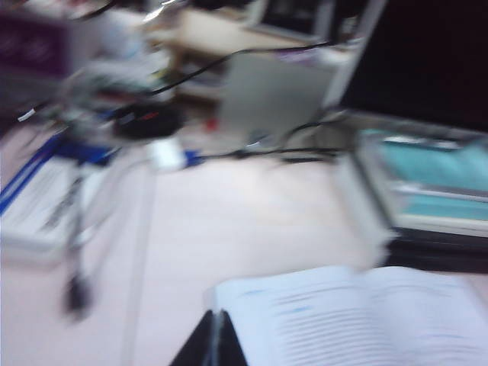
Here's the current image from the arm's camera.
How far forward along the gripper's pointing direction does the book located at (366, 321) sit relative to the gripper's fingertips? 8.0 in ahead.
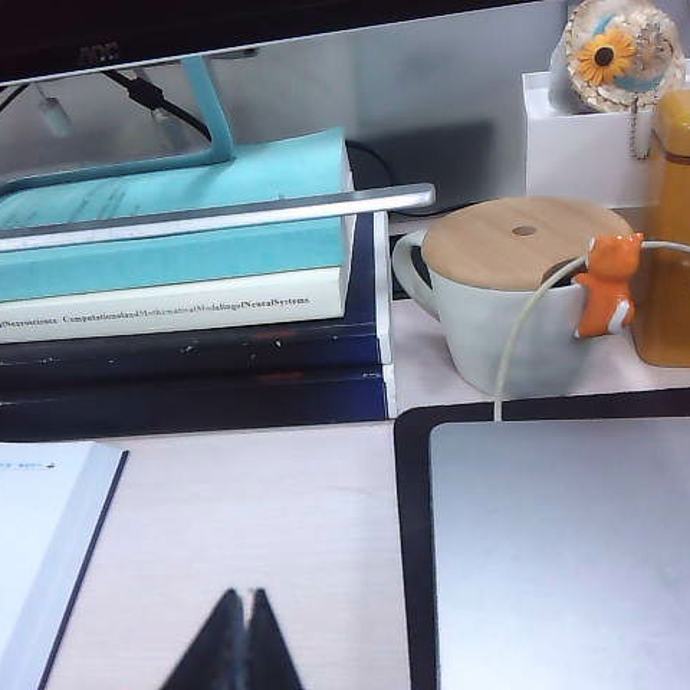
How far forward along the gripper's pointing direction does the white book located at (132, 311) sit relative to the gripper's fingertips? 10.1 in ahead.
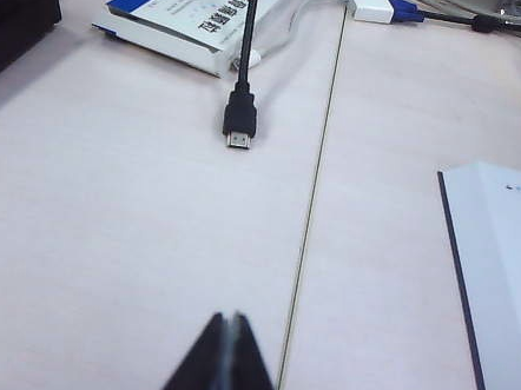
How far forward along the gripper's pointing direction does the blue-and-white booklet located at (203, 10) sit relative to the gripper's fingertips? 13.3 in ahead.
